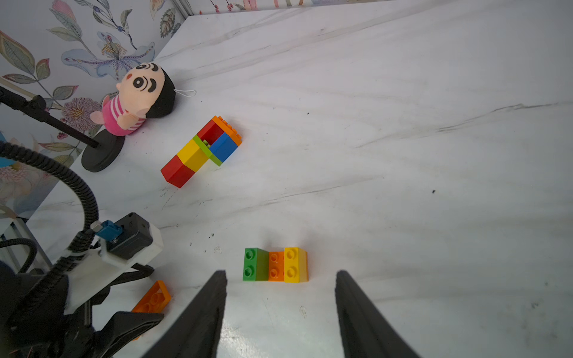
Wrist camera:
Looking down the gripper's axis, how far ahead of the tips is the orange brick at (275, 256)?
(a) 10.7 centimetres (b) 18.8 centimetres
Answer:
(a)
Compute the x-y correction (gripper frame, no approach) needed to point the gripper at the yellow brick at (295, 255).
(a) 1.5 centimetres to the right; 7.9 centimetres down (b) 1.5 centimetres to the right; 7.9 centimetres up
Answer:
(a)
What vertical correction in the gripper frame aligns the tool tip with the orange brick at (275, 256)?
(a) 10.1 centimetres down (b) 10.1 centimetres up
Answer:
(a)
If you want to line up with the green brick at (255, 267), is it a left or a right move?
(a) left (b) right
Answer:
(a)
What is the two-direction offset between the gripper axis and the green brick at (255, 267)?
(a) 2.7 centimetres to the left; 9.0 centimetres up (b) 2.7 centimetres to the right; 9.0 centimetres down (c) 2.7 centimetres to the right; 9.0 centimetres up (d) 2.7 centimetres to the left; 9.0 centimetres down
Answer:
(d)
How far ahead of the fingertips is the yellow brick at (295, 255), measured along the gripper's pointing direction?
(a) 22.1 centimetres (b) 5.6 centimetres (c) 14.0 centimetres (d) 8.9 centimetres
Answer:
(d)
